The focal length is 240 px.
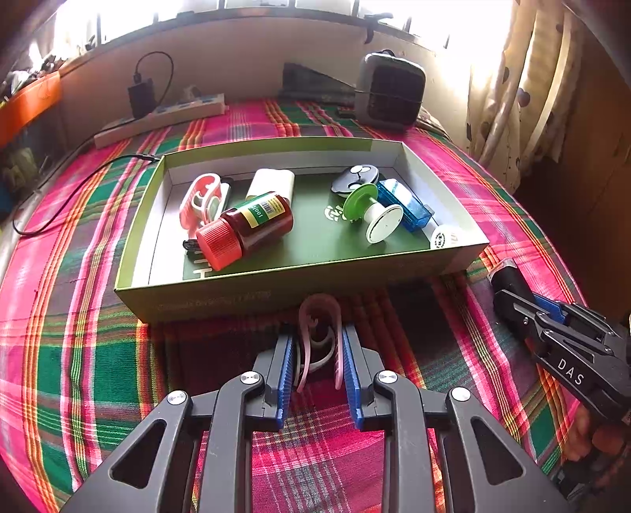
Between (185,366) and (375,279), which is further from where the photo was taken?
(375,279)

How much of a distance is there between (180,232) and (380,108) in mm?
344

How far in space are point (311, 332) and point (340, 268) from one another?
0.115ft

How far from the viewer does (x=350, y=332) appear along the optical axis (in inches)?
4.24

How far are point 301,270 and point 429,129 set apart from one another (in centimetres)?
48.8

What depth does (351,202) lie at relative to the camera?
16.6cm

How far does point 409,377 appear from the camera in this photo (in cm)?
12.1

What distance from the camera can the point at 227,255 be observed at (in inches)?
5.09

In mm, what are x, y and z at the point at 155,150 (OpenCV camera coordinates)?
(-214, -158, 245)

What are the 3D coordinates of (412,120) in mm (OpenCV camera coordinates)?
(168, -253, 338)

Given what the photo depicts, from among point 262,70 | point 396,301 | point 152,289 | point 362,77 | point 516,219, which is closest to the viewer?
point 152,289

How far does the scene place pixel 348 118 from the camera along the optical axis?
14.20 inches

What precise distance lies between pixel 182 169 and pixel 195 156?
0.018 meters

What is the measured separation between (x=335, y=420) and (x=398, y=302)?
0.271 ft

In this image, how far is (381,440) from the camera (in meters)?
0.098

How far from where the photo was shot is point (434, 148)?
34.4 cm

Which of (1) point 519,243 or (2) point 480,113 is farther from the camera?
(2) point 480,113

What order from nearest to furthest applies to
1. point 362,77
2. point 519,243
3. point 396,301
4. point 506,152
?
1. point 396,301
2. point 519,243
3. point 362,77
4. point 506,152

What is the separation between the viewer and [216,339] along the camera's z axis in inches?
4.77

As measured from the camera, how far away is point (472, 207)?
24.0cm

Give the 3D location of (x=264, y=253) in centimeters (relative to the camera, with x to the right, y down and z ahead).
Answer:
(-3.3, -1.0, 15.8)

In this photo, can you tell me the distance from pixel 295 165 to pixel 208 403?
20.6cm

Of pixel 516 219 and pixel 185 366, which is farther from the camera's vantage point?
pixel 516 219
